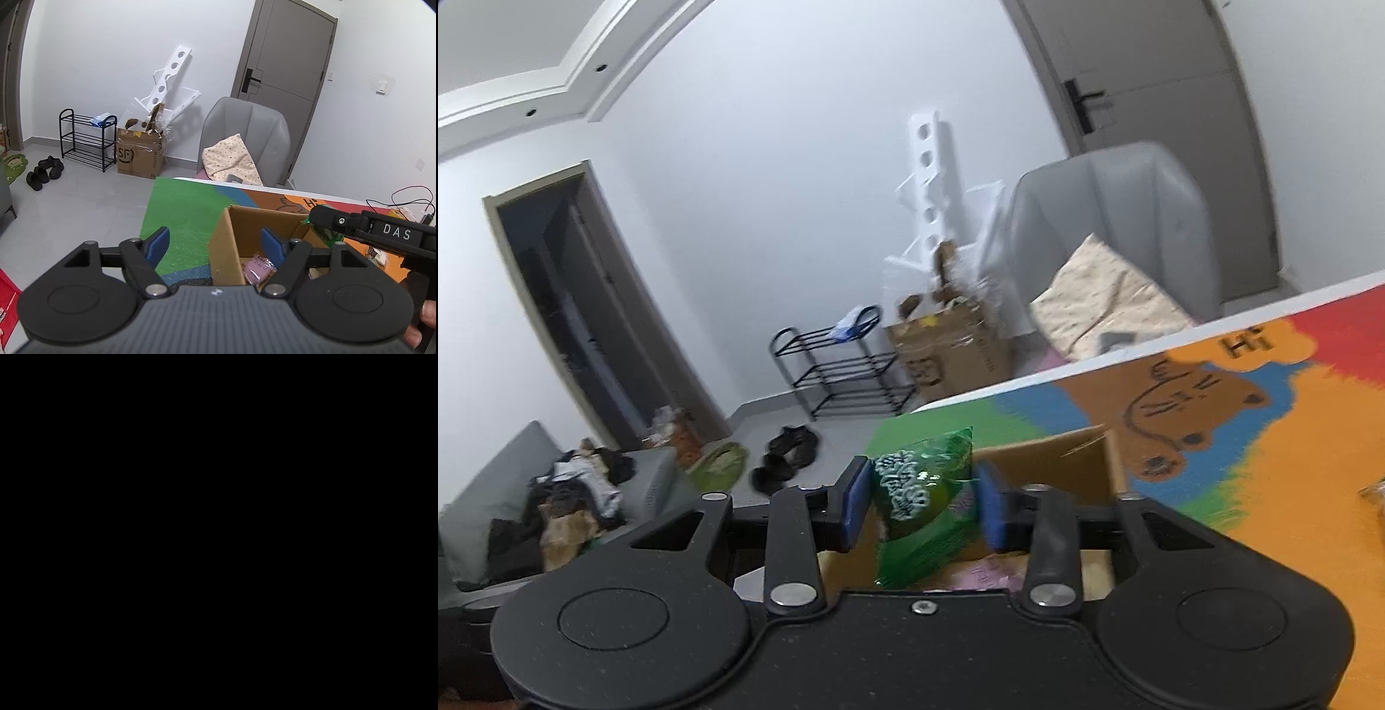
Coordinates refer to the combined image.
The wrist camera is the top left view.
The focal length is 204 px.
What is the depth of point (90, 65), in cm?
145.3
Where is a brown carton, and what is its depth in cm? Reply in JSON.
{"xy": [139, 157], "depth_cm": 164.1}
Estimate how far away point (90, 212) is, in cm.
124.0
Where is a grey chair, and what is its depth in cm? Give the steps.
Position in the image: (245, 141)
Opposite edges: (201, 131), (290, 151)
Size in the image = sqrt((290 - 201)^2 + (151 - 131)^2) = 91 px
Physical size: about 46.6 cm
Distance from the camera = focal length * physical size / size in the image = 204 * 46.6 / 91 = 104.5 cm
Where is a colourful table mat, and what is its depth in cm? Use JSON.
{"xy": [185, 218], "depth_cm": 38.0}
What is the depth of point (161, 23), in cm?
135.1
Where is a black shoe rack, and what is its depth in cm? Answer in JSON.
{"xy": [84, 139], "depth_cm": 179.4}
